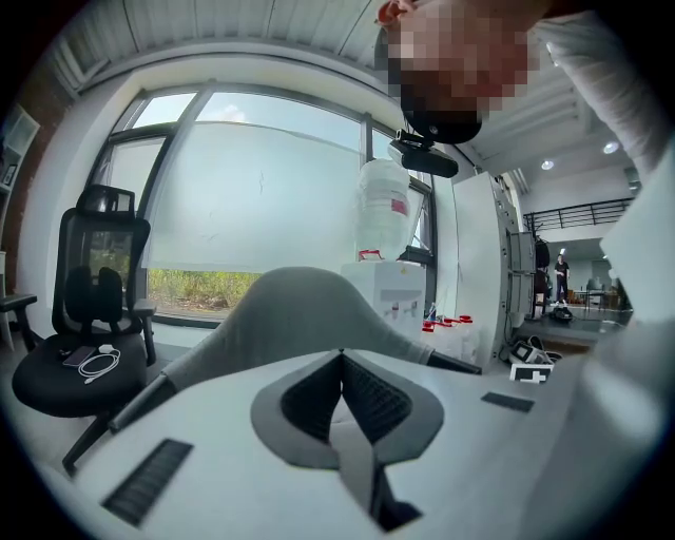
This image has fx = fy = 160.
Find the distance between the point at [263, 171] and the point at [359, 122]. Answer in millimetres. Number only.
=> 1222
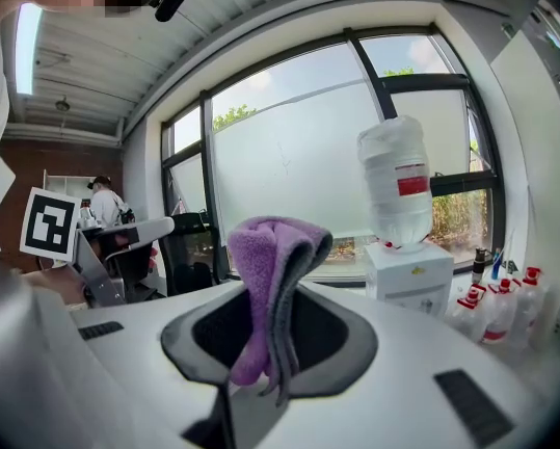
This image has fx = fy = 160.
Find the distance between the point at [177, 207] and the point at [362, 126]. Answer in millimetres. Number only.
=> 2337
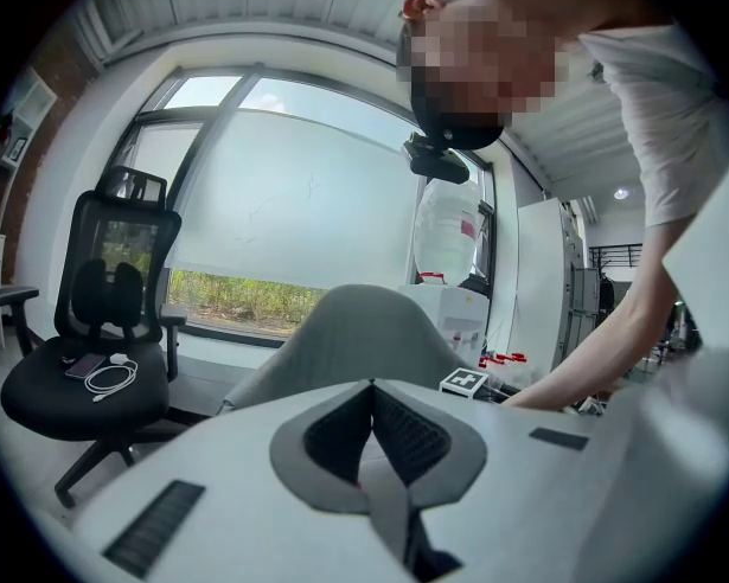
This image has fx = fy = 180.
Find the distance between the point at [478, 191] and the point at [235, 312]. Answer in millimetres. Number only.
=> 1450
